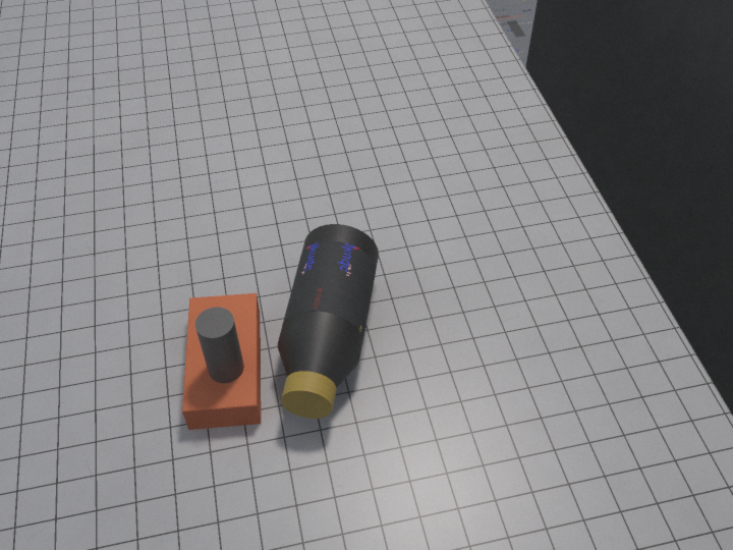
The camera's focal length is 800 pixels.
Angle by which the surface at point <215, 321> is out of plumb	90 degrees
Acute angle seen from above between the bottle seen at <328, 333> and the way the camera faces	9 degrees
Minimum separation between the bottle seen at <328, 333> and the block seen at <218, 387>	0.013 metres
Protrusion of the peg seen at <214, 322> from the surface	0.046 metres
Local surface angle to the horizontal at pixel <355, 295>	46 degrees
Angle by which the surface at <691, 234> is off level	90 degrees
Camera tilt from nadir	40 degrees
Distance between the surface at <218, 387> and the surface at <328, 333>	0.073 metres
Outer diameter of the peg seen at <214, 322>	0.022 metres
